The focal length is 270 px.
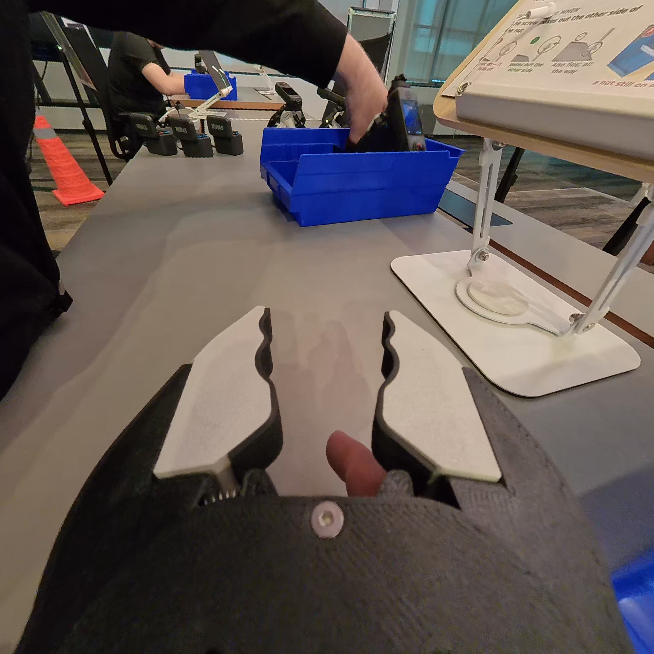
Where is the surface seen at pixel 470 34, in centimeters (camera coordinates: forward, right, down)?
(436.4, 228.4, -465.1)

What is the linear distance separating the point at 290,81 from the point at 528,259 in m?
5.109

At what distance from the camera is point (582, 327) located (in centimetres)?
25.2

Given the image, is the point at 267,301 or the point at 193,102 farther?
the point at 193,102

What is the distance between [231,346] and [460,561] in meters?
0.085

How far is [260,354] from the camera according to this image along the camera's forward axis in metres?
0.097

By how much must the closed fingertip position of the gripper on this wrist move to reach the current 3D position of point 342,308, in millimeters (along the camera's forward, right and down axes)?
(147, 17, -12)

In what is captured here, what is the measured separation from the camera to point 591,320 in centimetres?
24.6

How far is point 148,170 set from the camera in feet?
2.039

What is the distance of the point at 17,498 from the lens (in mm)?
152

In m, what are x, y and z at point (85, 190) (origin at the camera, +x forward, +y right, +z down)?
(2.182, -1.922, -1.082)

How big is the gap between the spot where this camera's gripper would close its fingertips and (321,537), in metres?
0.106

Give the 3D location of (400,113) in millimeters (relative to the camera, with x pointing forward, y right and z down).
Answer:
(424, 113, -329)

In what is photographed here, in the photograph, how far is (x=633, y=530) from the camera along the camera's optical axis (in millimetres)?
157

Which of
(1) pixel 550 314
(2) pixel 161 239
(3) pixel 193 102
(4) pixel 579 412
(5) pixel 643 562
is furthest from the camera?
(3) pixel 193 102

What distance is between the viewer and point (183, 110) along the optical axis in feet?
4.930

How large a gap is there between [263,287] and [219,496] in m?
0.265

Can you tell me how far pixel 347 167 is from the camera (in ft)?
1.287

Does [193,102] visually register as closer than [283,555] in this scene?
No

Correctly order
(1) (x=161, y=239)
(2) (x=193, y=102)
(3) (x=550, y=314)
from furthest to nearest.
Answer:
(2) (x=193, y=102)
(1) (x=161, y=239)
(3) (x=550, y=314)

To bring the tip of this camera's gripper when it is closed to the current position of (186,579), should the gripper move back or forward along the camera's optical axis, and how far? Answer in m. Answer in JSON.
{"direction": "back", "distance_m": 0.102}

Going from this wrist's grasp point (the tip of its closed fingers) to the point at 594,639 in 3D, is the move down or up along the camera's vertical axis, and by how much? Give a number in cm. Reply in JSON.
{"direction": "down", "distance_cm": 5.4}

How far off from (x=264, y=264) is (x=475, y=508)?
0.335m

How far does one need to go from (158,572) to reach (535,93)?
0.297 metres

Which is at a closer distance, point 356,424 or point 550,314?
point 356,424

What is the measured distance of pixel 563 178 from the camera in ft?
11.811

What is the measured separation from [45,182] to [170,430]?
3.712m
